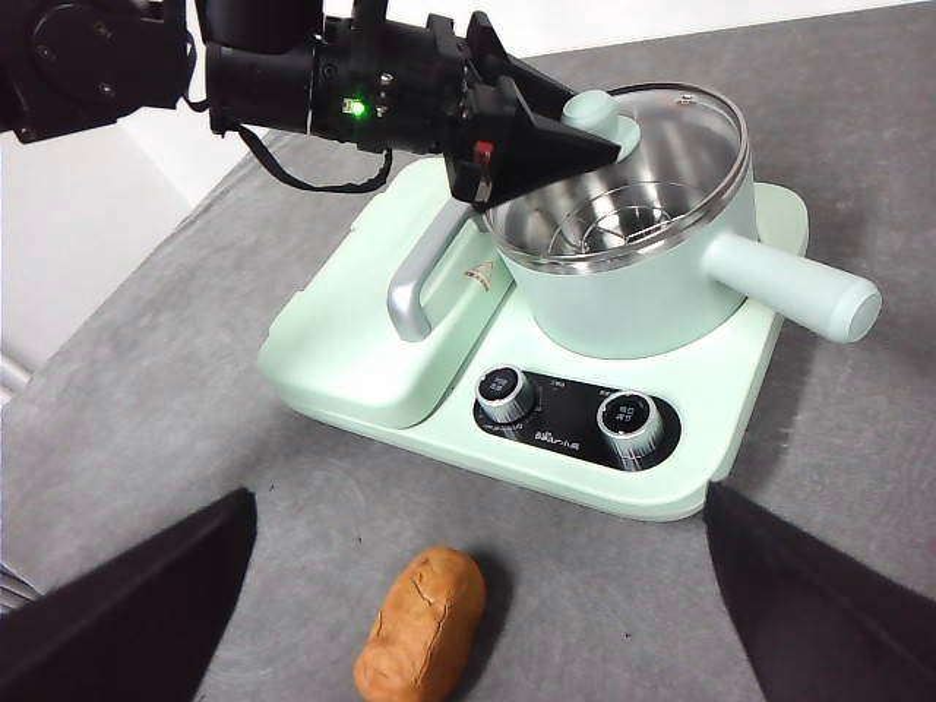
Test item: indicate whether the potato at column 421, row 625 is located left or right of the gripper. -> Left, no doubt.
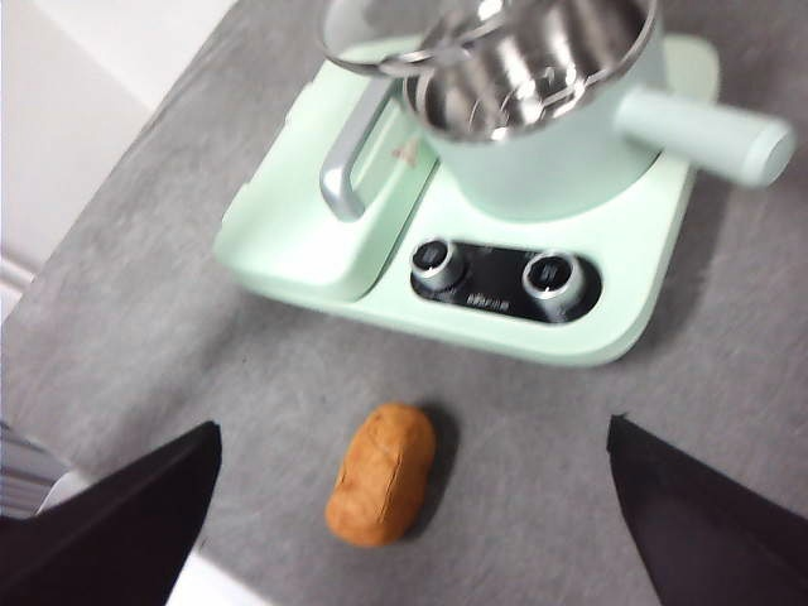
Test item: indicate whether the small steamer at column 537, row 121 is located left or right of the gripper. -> Right, no doubt.
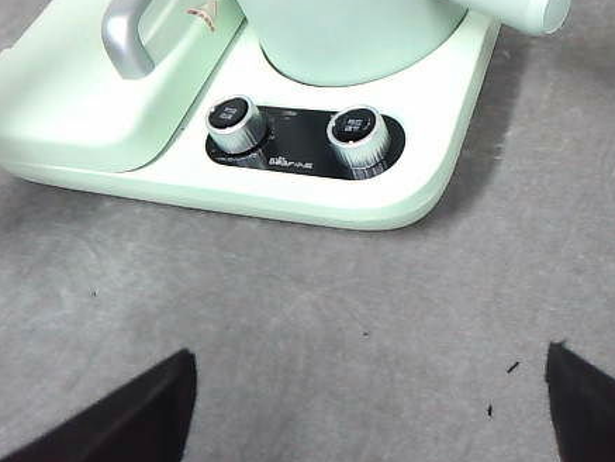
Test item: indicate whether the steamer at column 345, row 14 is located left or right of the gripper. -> Left, no doubt.
